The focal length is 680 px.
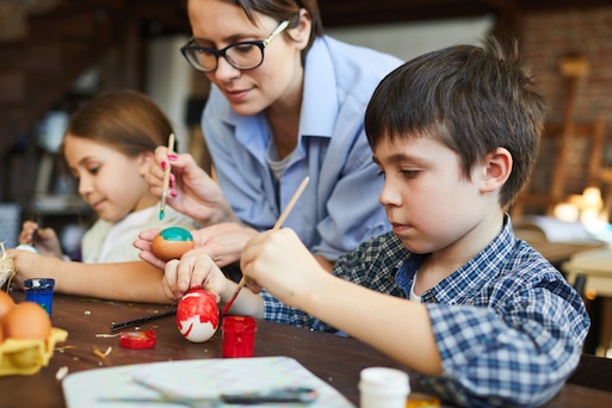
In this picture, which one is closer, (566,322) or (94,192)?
(566,322)

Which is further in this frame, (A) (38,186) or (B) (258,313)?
(A) (38,186)

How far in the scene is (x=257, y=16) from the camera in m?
1.53

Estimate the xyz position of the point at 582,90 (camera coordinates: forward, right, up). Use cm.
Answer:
(652, 261, 108)

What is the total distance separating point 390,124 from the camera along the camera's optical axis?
3.78 feet

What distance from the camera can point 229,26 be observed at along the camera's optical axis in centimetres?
151

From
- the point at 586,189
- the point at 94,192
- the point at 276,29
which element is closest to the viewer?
the point at 276,29

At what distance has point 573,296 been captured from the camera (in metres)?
1.00

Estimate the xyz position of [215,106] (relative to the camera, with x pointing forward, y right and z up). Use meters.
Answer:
(1.98, -0.26, 0.28)

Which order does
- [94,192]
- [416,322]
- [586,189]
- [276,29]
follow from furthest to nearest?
[586,189] → [94,192] → [276,29] → [416,322]

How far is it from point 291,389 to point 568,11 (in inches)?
263

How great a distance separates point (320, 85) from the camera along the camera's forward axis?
1710 mm

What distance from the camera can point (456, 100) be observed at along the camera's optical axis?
114cm

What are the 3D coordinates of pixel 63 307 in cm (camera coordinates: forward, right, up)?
(125, -45, -19)

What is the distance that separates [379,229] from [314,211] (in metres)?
0.20

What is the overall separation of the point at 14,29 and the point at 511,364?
6.95 meters

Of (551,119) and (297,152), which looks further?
(551,119)

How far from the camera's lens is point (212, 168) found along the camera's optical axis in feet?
6.83

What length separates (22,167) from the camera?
267 inches

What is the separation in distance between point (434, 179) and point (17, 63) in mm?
5786

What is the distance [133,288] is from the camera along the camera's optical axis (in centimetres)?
135

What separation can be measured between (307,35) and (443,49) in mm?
538

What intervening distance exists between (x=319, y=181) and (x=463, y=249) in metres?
0.58
